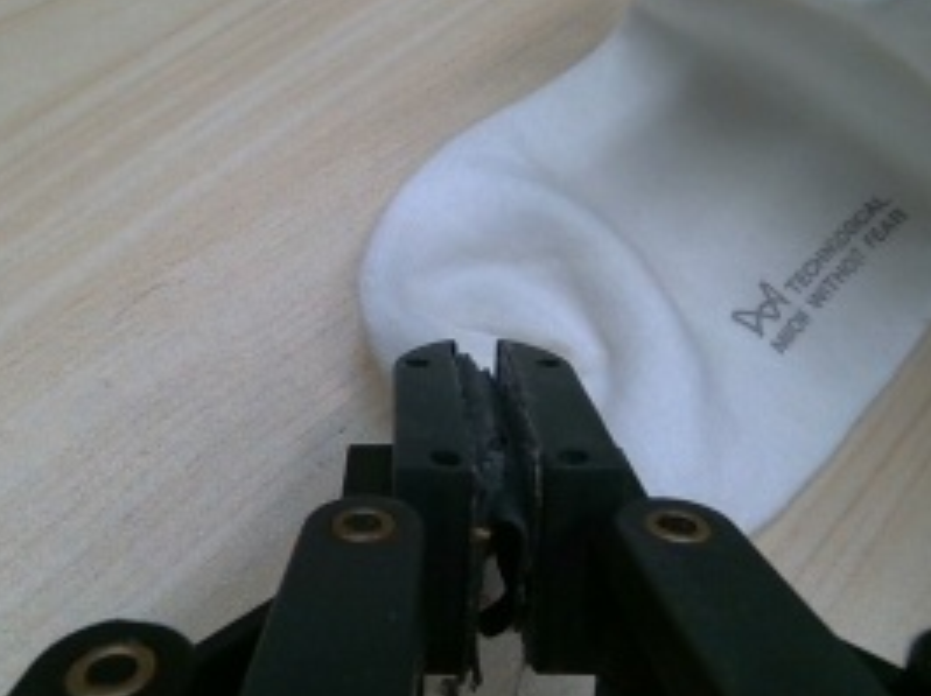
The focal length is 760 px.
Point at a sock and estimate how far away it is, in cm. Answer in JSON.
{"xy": [715, 222], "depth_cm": 13.0}
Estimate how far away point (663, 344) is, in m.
0.110
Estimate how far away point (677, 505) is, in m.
0.069
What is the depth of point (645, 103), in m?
0.143
